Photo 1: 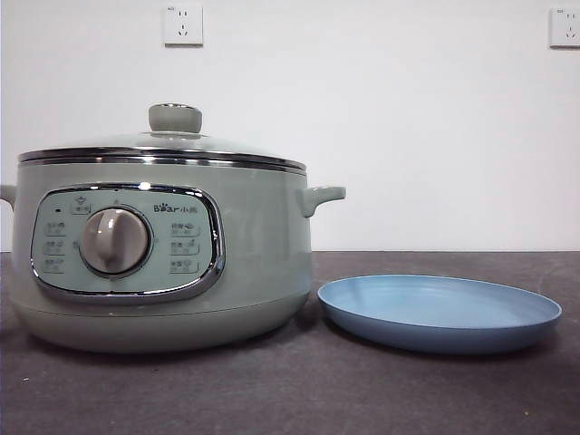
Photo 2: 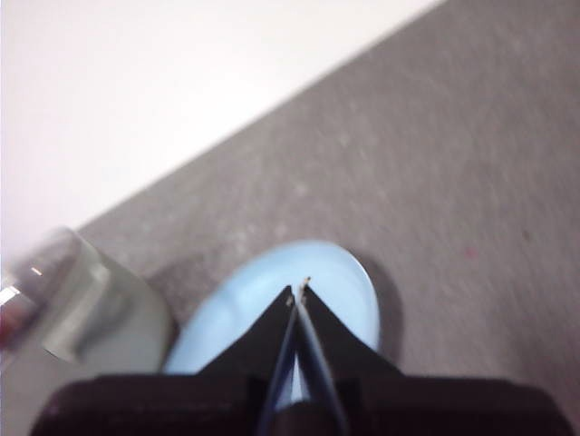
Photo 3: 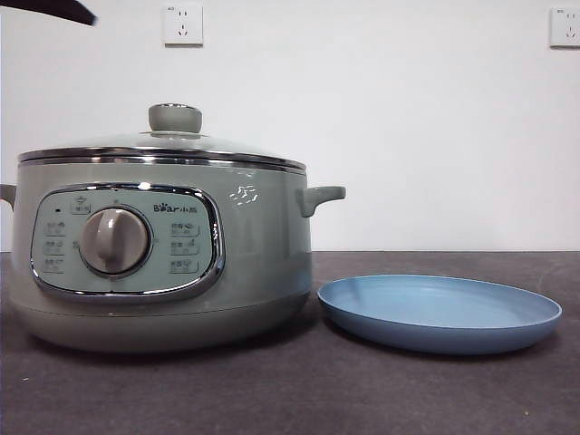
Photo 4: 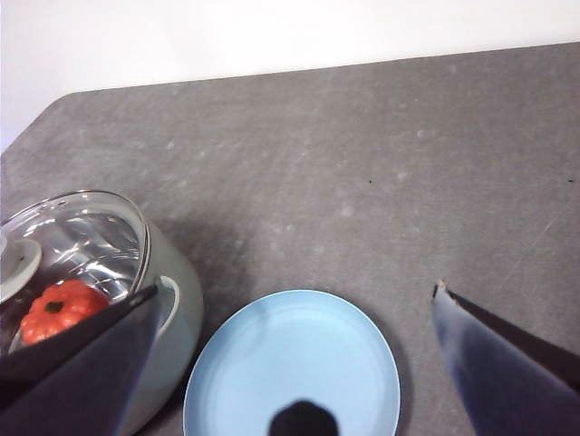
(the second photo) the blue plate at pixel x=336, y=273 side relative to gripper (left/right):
right
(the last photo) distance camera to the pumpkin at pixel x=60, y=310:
387 mm
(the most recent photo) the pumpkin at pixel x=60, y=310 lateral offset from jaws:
left by 222 mm
